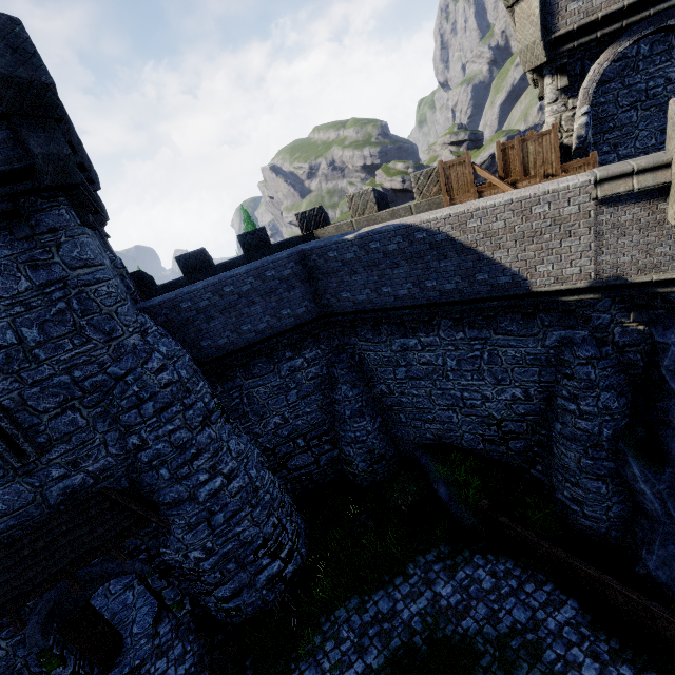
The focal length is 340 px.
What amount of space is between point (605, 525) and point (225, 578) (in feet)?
40.0

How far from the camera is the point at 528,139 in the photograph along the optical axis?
422 inches

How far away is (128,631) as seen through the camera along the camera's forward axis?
12.5 metres

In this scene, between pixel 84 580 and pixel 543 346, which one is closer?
pixel 543 346

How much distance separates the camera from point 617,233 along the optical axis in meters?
7.76

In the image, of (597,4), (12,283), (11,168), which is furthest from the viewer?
(597,4)

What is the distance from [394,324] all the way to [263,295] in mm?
4857

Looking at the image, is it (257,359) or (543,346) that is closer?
(543,346)

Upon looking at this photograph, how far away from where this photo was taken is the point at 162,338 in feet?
33.4

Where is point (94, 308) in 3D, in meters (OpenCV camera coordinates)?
(-6.33, -0.75, 8.78)

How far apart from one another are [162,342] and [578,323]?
11.9 meters

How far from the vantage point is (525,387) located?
11.2 m

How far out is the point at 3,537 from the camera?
28.9 ft

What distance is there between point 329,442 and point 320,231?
9781mm

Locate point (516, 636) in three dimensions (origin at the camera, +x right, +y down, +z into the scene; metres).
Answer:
(4.72, 7.90, 8.91)

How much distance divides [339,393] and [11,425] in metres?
10.0

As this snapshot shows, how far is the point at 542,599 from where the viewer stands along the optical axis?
9.53m

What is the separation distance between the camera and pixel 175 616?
12.3 meters

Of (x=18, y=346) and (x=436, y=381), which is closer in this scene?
(x=18, y=346)

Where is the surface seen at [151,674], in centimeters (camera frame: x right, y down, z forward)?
(-604, 1094, 1095)

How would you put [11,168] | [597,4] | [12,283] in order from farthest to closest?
[597,4], [12,283], [11,168]

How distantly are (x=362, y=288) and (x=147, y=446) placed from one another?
8204 millimetres

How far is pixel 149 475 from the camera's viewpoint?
9992 mm
